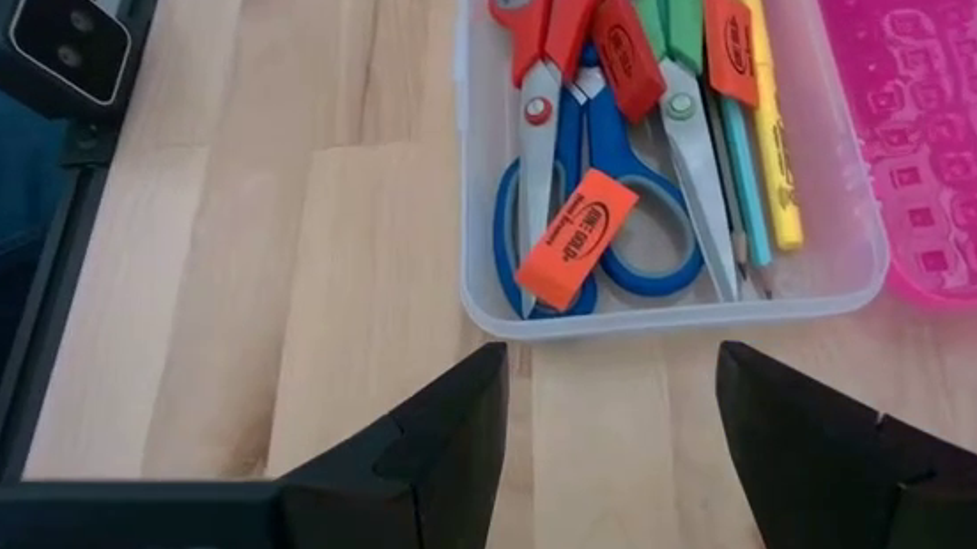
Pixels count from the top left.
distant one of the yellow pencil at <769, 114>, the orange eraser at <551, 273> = yellow pencil
